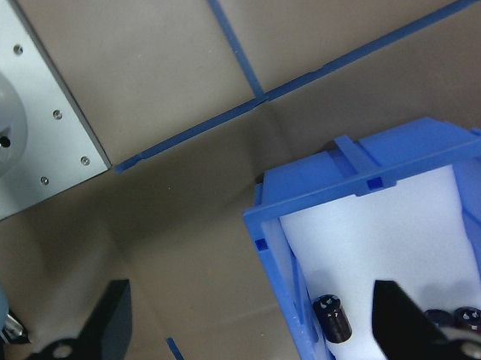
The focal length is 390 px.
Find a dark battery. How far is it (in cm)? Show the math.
Pixel: (332, 316)
Edges: (323, 295), (341, 342)
Size in pixels = √((341 − 323)² + (342 − 295)²) = 50 px
Real size ≈ 5.3 cm
Distance = focal length × real size ÷ size in pixels = 390 × 5.3 ÷ 50 = 41.3 cm
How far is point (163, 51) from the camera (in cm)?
42.1
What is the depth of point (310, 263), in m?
0.44
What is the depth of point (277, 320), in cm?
48.9
